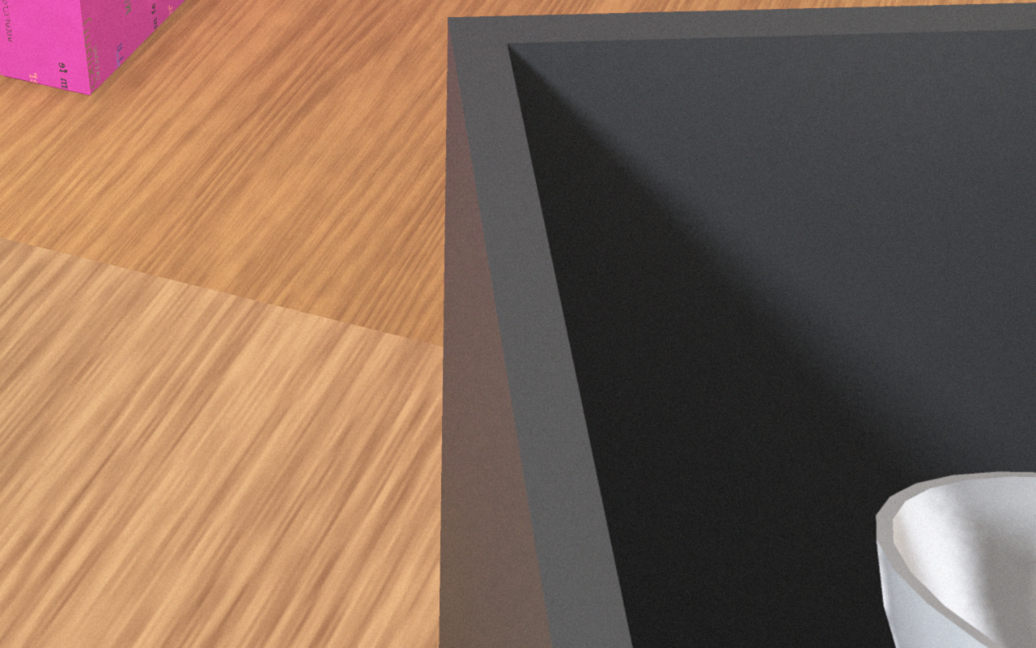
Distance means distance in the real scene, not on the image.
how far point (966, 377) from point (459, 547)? 5.6in.
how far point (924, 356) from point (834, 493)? 2.0in.
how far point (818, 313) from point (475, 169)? 5.2in.
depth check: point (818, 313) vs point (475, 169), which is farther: Point (818, 313).
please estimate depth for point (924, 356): 20.1in.
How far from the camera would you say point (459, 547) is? 18.8in.
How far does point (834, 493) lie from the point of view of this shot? 21.2in.
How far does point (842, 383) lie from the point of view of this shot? 20.2in.
